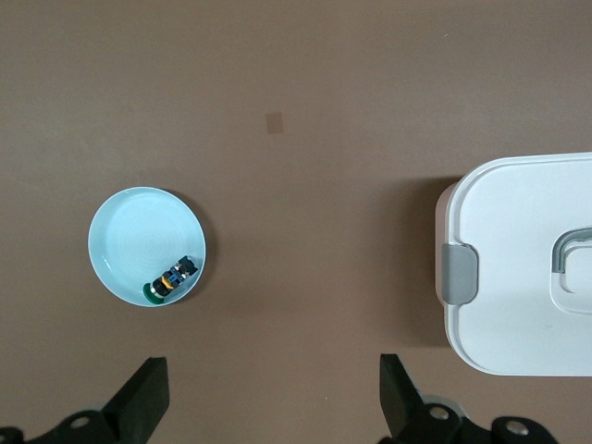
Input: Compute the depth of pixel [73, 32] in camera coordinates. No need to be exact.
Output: 527 millimeters
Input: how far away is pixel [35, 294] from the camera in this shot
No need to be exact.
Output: 587 millimeters
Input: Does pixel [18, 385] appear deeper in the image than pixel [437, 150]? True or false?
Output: true
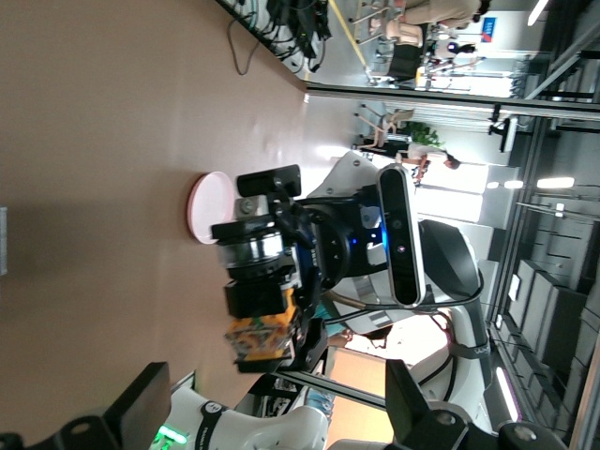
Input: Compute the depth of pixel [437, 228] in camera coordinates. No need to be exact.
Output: 381 millimeters
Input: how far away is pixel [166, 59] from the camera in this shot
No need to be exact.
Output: 694 millimeters
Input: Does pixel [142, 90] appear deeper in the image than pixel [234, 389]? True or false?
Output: false
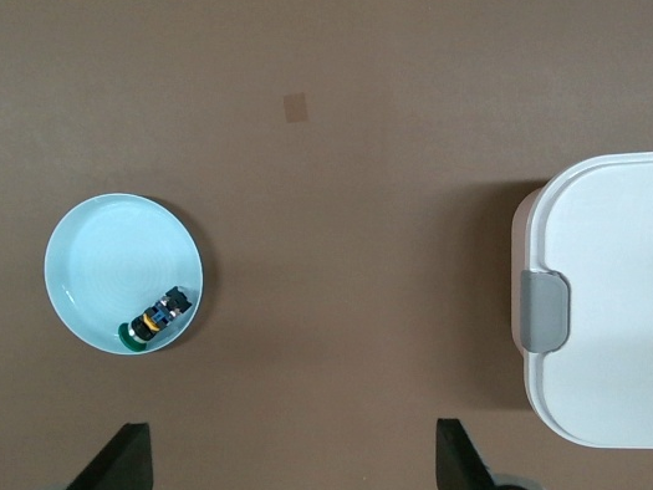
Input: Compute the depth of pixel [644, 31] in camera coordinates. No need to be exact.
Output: 481 millimeters
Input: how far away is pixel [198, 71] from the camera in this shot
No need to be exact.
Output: 523 millimeters
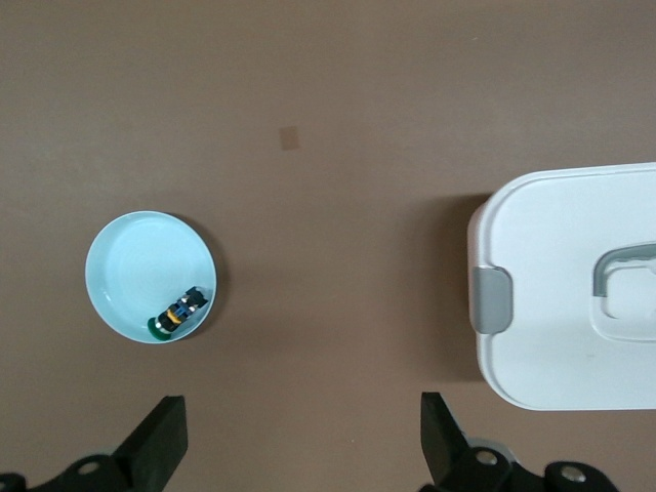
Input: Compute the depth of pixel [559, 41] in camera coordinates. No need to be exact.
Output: 485 millimeters
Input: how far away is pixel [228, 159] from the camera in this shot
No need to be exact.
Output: 531 millimeters
